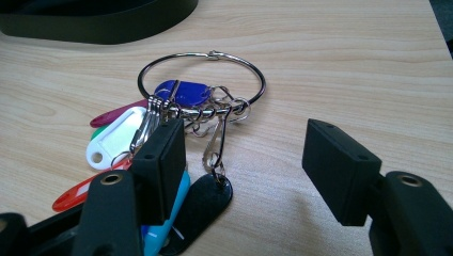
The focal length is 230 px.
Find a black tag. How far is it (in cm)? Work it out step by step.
Pixel: (209, 194)
Edge pixels: (168, 237), (227, 178)
Size in the image = √((227 − 168)² + (237 − 178)²) = 83 px
True size ≈ 3.9 cm
Distance = focal length × true size / size in the image = 230 × 3.9 / 83 = 10.8 cm
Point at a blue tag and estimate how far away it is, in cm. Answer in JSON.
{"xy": [192, 96], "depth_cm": 16.2}
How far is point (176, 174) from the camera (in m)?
0.084
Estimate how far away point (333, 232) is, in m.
0.103
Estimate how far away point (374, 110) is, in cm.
14.2
